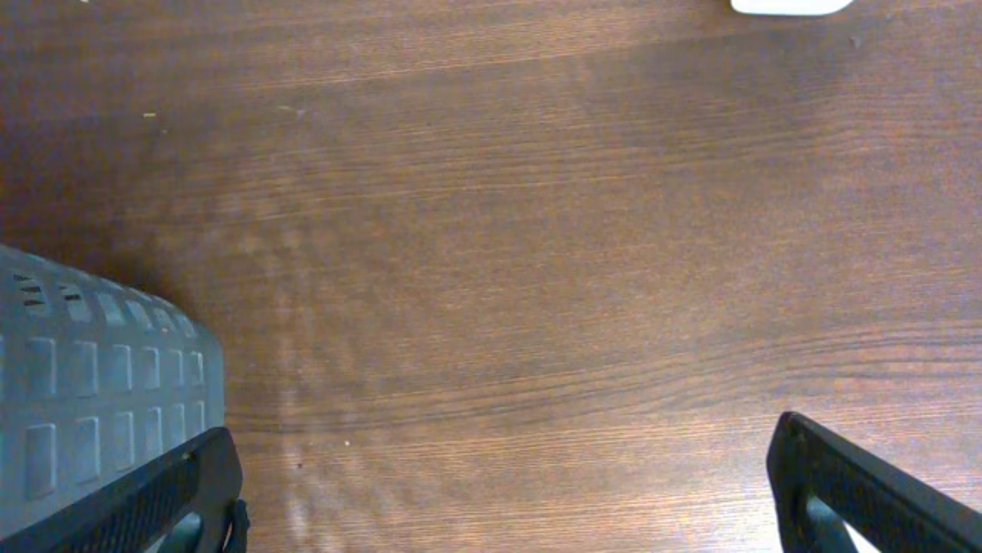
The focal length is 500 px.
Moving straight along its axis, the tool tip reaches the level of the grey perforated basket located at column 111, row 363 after 126 mm.
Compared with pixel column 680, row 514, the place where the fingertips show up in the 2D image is higher.
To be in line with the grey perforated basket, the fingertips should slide 185 mm to the left.
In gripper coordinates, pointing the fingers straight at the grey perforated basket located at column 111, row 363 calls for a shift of 185 mm to the left and 71 mm down.
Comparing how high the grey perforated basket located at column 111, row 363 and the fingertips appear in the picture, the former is higher.
